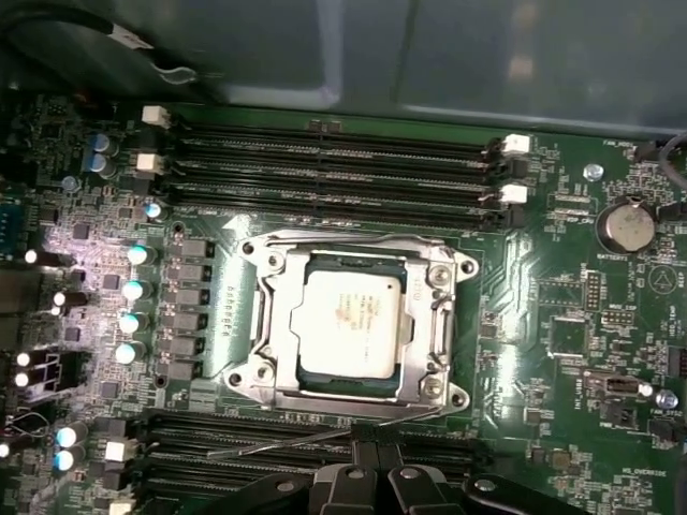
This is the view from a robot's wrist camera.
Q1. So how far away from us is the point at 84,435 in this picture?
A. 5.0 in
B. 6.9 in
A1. B

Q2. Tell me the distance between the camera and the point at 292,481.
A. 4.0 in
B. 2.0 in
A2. A

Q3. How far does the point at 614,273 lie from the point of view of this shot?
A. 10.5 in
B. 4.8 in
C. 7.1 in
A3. C

